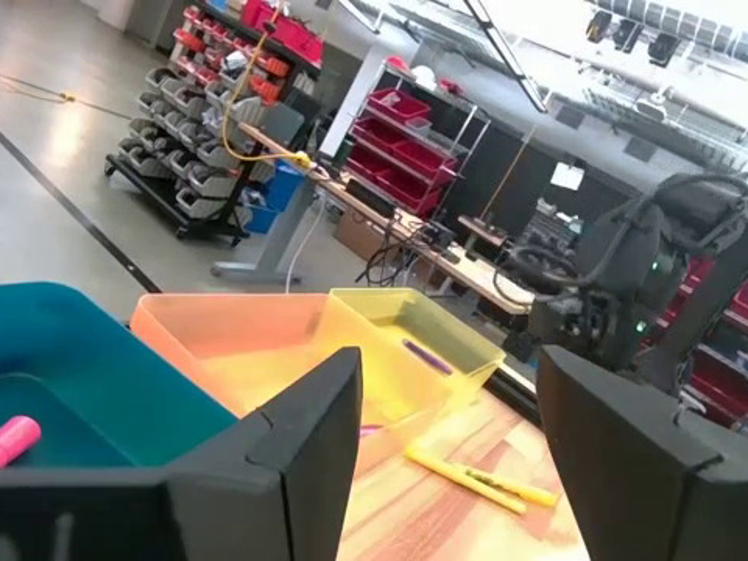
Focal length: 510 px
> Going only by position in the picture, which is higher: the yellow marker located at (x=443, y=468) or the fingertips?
In the picture, the fingertips appear higher than the yellow marker located at (x=443, y=468).
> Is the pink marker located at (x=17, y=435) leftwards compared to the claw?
yes
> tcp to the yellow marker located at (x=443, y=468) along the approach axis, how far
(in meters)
That'd be 0.304 m.
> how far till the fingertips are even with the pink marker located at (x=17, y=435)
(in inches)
Approximately 4.9 in.
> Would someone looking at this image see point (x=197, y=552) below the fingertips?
Yes.
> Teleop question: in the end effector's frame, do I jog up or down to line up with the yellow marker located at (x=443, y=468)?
It's down.
